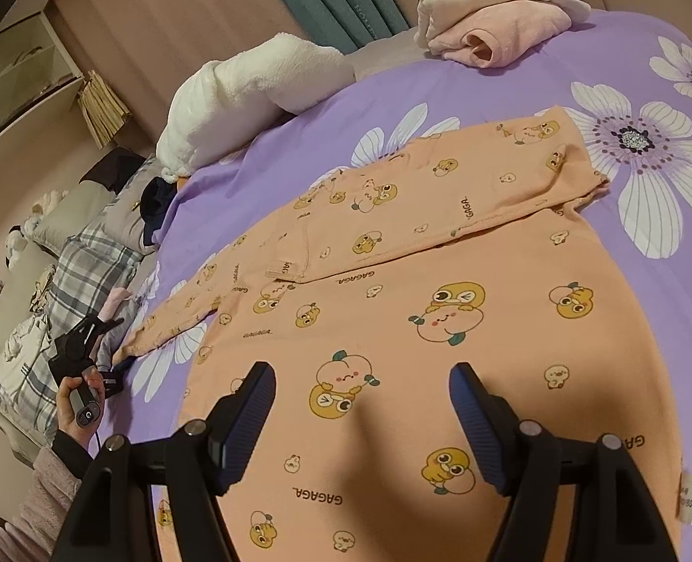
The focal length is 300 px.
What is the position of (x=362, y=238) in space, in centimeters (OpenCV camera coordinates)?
(1.4, -3.7, 26.3)

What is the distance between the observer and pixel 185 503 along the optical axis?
0.05m

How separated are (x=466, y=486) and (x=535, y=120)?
0.31 metres

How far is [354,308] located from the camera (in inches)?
8.33

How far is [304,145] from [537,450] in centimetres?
50.6

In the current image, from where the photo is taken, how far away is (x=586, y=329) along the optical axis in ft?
0.37

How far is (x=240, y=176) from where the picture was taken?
1.758ft

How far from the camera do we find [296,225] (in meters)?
0.35

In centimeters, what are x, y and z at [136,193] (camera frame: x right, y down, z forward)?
(-73.9, -30.9, 84.5)

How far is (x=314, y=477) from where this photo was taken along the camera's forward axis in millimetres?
144

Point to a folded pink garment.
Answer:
(497, 36)

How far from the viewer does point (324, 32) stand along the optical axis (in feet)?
2.88

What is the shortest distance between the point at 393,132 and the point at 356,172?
9.2 cm

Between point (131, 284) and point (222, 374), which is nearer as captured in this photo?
point (222, 374)

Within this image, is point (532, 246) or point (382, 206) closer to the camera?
point (532, 246)

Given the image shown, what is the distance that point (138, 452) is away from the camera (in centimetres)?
6.5

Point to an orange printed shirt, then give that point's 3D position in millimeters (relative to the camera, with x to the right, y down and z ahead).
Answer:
(438, 341), at (51, 34, 160)

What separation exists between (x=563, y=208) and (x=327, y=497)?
229mm

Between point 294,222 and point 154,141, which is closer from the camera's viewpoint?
point 294,222

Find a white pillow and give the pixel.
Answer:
[246,96]
